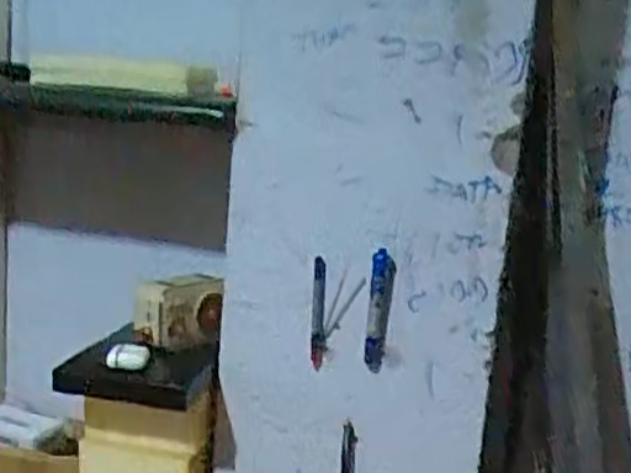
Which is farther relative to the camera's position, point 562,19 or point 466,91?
point 562,19

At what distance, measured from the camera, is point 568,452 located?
1166 millimetres

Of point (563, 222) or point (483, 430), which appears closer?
point (483, 430)

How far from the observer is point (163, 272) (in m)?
1.26

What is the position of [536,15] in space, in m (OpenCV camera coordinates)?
(0.300, -0.300, 1.140)

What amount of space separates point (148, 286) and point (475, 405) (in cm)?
42.9

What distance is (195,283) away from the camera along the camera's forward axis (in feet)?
3.62

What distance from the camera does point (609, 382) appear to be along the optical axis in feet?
4.04

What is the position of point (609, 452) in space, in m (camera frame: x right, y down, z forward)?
(0.415, 0.306, 1.189)

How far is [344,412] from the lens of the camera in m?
1.04

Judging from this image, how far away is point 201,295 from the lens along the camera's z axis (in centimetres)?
110.7

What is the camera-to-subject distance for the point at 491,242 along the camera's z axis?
101.6cm

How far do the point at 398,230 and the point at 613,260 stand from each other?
40.2cm

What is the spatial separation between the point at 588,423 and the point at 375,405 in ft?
1.17

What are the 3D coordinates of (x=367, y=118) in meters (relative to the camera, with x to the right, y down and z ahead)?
(0.063, -0.142, 1.010)

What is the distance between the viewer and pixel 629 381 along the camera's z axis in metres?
1.21

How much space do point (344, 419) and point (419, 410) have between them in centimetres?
9.3

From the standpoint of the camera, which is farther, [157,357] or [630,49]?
[630,49]

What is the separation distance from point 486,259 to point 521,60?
0.28 metres

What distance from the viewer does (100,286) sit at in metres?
1.29

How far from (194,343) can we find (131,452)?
0.17 meters
